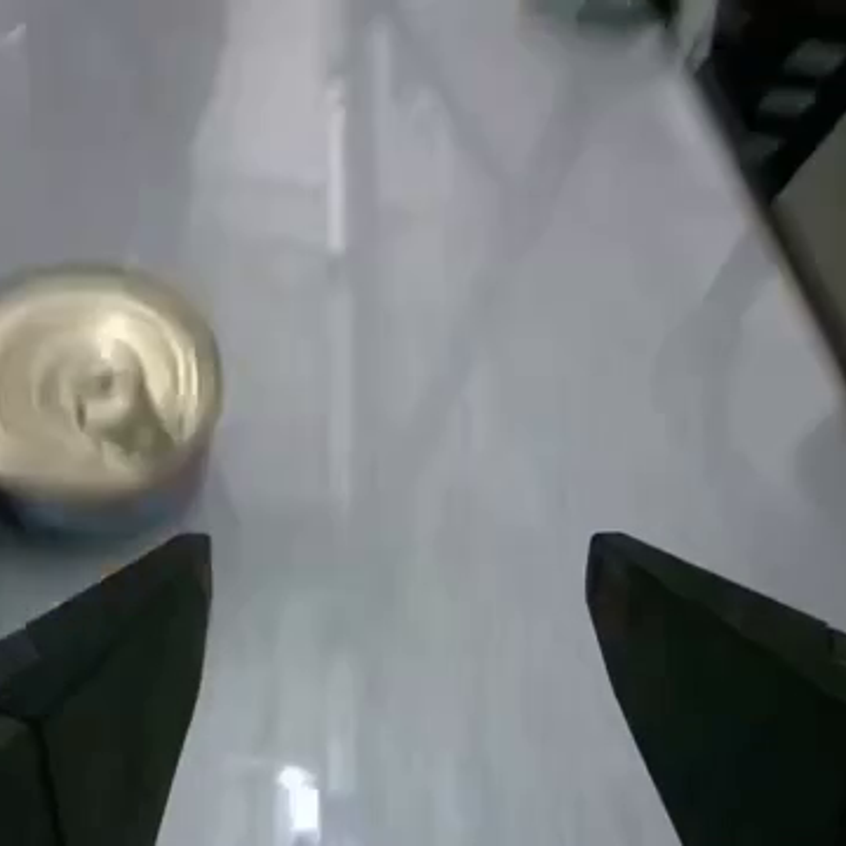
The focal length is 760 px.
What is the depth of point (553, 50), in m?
0.491
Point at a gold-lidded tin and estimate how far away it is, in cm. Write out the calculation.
Pixel: (78, 391)
Opposite edges: (79, 266), (79, 532)
Size in the image = 532 − 266 = 266 px
Actual size ≈ 8.3 cm
Depth = focal length × actual size ÷ size in the image = 760 × 8.3 ÷ 266 = 23.7 cm
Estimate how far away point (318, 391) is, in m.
0.300
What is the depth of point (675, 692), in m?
0.084
